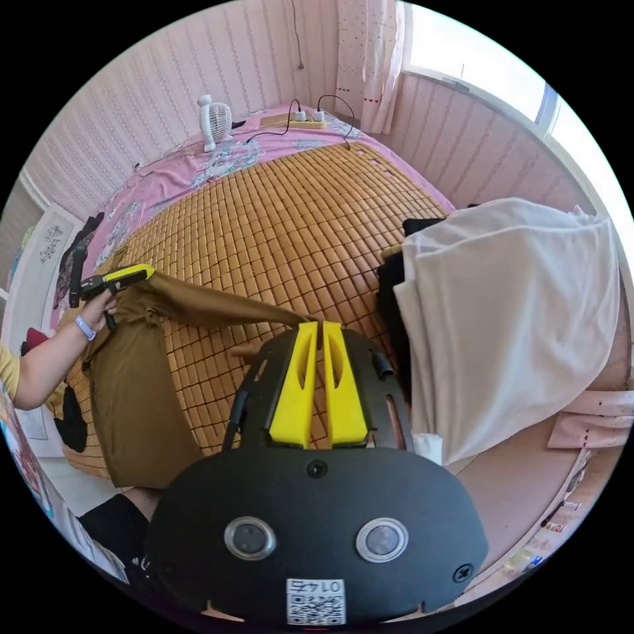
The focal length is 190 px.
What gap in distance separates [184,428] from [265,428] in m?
0.331

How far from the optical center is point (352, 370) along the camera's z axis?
0.082 meters

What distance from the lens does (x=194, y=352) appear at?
293 millimetres

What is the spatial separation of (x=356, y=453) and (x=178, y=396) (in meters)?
0.368

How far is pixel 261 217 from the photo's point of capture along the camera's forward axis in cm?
36.7

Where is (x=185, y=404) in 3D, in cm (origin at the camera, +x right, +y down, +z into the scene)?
(-24.4, 15.0, 26.9)

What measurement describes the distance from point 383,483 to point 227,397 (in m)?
0.303

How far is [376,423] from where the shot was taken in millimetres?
61

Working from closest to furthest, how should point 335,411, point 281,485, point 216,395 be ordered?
point 281,485 → point 335,411 → point 216,395

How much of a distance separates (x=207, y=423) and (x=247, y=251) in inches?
13.18

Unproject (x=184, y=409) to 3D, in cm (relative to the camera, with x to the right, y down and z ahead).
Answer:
(-24.7, 16.0, 26.6)

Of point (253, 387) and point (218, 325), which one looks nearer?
point (253, 387)

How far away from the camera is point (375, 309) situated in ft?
1.002

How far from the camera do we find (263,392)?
2.84 inches

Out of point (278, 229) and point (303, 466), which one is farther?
point (278, 229)

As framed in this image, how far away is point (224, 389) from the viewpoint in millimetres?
278

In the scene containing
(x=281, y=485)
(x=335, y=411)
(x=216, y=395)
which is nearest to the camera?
(x=281, y=485)

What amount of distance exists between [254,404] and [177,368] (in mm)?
330

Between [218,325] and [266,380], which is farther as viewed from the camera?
[218,325]

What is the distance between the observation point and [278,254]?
33.9 cm

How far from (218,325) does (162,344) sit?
0.147 meters

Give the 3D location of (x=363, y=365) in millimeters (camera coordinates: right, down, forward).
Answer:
(21, 20, 84)

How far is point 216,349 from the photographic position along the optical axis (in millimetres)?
294
